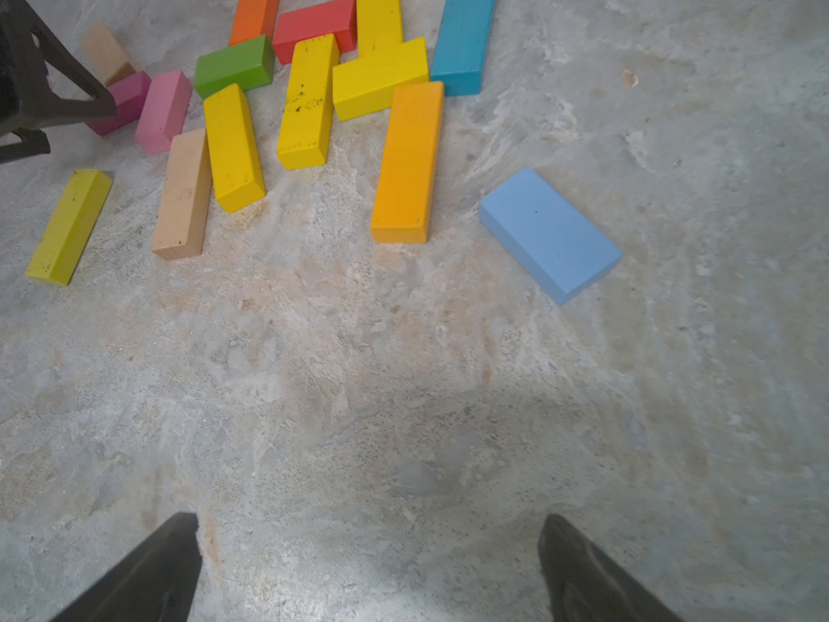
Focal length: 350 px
Prompt: right of the claw: the light blue block?
a. No
b. Yes
Response: b

Prompt: remaining gripper advance to the light blue block?
a. 6 cm
b. 3 cm
c. 10 cm
Response: c

Prompt: Would you say the end effector should go up or down, in its camera view, to point directly at the light blue block?
a. up
b. down
Response: a

